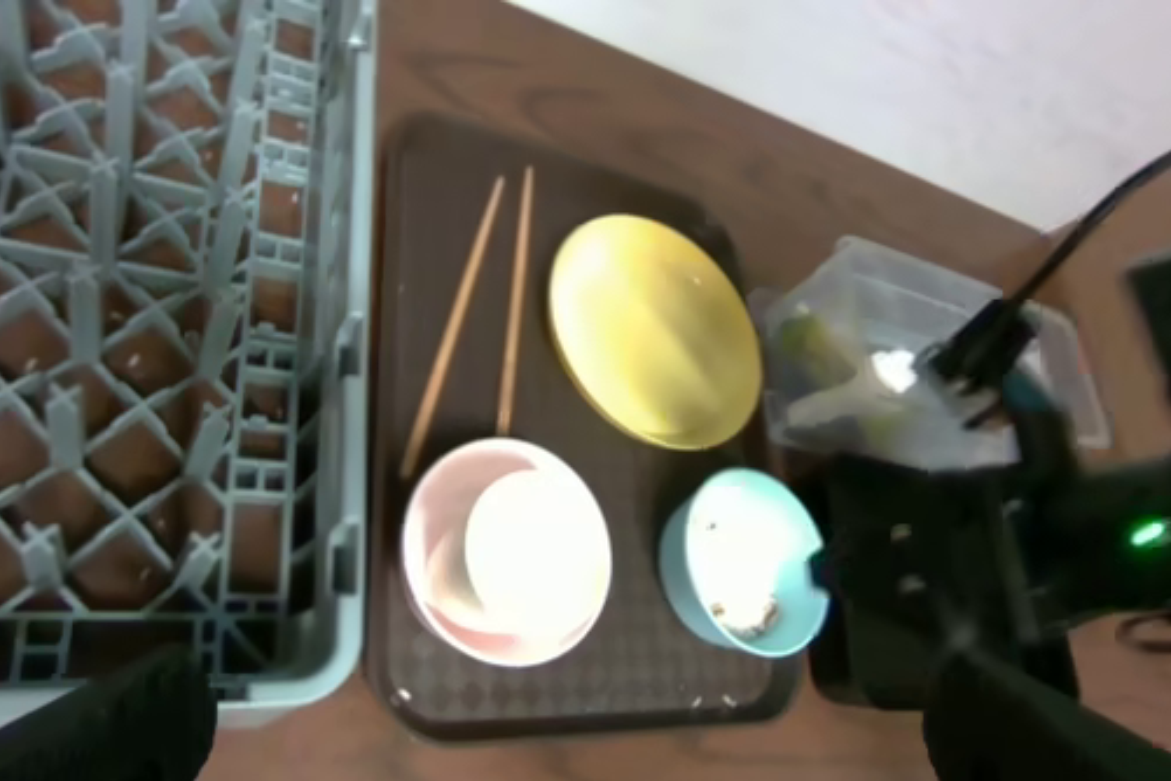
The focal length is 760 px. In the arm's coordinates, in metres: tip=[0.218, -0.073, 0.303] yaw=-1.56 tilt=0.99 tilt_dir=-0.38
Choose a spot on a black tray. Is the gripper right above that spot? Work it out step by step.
Black tray: pixel (639, 679)
Going straight down, the gripper lands at: (209, 742)
Offset right in the picture ≈ 0.236 m
Offset up in the picture ≈ 0.042 m
Picture right, in the arm's axes = (cos(yaw), sin(yaw)) = (cos(-1.56), sin(-1.56)) = (0.011, -1.000)
Picture up, in the arm's axes = (-sin(yaw), cos(yaw)) = (1.000, 0.011)
Move = offset right * picture right + offset up * picture up = 0.236 * (0.011, -1.000) + 0.042 * (1.000, 0.011) = (0.045, -0.236) m
Target = tip + move = (0.218, -0.073) + (0.045, -0.236) = (0.263, -0.309) m
Distance to move = sqrt(0.045^2 + (-0.236)^2) = 0.240 m
Lined up (within 0.02 m)? 0.240 >= 0.02, so no
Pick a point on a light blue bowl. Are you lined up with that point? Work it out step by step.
Light blue bowl: pixel (744, 517)
Going straight down, the gripper lands at: (209, 742)
Offset right in the picture ≈ 0.314 m
Offset up in the picture ≈ 0.152 m
Picture right, in the arm's axes = (cos(yaw), sin(yaw)) = (cos(-1.56), sin(-1.56)) = (0.011, -1.000)
Picture up, in the arm's axes = (-sin(yaw), cos(yaw)) = (1.000, 0.011)
Move = offset right * picture right + offset up * picture up = 0.314 * (0.011, -1.000) + 0.152 * (1.000, 0.011) = (0.155, -0.312) m
Target = tip + move = (0.218, -0.073) + (0.155, -0.312) = (0.373, -0.385) m
Distance to move = sqrt(0.155^2 + (-0.312)^2) = 0.348 m
Lined up (within 0.02 m)? 0.348 >= 0.02, so no
